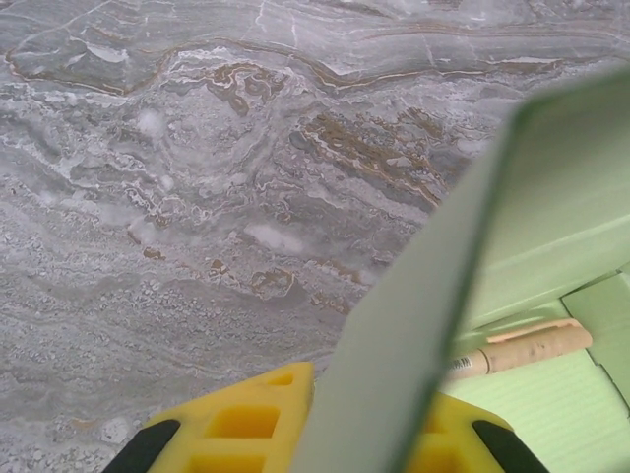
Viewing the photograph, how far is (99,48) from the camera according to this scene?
0.26 m

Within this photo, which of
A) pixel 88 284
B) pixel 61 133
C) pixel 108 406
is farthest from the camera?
pixel 61 133

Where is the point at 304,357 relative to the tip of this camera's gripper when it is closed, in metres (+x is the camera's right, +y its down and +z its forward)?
(-0.009, 0.023, 0.094)

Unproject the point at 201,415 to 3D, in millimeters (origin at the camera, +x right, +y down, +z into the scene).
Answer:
(-20, 30, 65)

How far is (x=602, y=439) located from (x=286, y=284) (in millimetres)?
168

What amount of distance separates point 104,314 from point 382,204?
0.16 metres

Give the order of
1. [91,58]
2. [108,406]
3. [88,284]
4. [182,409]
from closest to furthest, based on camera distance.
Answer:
[182,409] → [108,406] → [88,284] → [91,58]

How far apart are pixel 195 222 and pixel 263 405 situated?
6.26 inches

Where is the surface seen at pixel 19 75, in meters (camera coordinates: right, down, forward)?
(-0.192, -0.103, 0.244)

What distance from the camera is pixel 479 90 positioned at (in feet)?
0.95

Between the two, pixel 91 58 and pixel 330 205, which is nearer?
pixel 330 205

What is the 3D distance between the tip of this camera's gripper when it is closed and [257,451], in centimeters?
3.8

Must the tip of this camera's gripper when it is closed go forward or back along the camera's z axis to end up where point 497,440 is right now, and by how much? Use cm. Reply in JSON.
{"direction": "back", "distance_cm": 3.6}

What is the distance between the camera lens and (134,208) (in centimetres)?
21.2

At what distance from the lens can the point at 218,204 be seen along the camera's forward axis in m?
0.22

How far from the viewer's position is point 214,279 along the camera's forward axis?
0.654ft

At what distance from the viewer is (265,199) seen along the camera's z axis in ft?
0.74

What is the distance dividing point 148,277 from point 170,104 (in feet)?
0.39

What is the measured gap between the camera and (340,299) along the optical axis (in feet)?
0.67

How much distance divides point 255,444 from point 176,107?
237 mm

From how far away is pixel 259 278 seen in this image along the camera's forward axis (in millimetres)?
202

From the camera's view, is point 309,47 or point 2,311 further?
point 309,47

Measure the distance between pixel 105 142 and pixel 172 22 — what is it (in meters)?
0.12

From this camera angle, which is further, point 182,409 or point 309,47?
point 309,47

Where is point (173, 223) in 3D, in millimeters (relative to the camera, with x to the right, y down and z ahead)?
(-80, -8, 211)

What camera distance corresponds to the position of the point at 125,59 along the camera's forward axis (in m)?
0.26

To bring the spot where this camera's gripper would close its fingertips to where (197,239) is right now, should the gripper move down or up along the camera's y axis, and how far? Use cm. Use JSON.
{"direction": "up", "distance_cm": 3.3}
